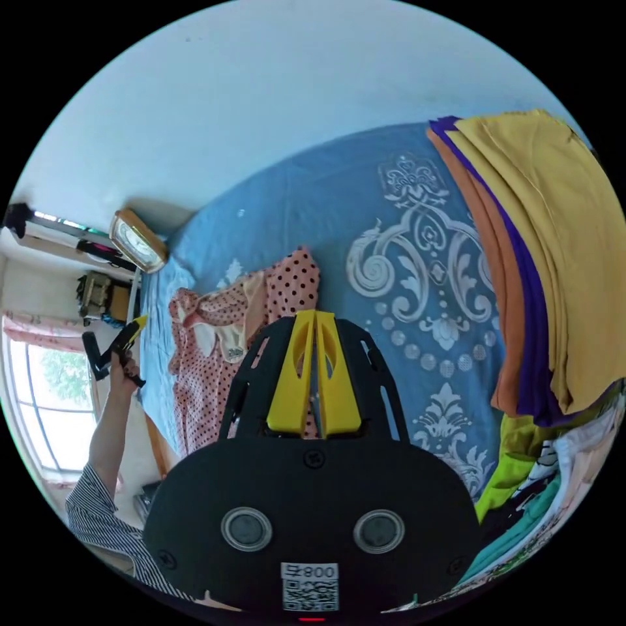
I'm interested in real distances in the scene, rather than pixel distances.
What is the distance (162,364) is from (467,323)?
3.594ft

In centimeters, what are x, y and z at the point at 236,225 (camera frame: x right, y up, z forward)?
(-23.4, 27.6, 46.7)

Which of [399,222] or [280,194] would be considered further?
[280,194]

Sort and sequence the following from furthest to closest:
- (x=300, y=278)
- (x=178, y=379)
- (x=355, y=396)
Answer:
(x=178, y=379)
(x=300, y=278)
(x=355, y=396)

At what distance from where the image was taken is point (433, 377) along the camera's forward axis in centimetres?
21.8

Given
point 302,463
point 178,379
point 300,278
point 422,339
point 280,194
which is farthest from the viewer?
point 178,379

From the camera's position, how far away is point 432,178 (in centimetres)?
23.6

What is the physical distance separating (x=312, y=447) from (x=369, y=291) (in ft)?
0.85

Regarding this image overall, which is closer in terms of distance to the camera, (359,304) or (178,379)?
(359,304)

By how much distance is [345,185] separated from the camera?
315 mm

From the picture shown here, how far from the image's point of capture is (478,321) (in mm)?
196

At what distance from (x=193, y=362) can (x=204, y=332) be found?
0.13 metres

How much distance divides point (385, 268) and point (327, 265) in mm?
102

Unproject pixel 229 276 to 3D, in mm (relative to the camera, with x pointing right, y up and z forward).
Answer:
(-234, 116, 453)

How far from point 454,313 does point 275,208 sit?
0.43 meters

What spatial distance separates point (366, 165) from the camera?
0.30m

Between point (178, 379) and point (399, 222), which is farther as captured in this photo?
point (178, 379)

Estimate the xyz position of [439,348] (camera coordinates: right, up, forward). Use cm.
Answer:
(17.3, -4.1, 22.0)

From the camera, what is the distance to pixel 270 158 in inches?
16.83

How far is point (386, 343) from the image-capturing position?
258 millimetres

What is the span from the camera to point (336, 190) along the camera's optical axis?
1.061ft

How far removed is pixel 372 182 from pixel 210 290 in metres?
0.51

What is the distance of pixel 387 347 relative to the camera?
0.26 metres
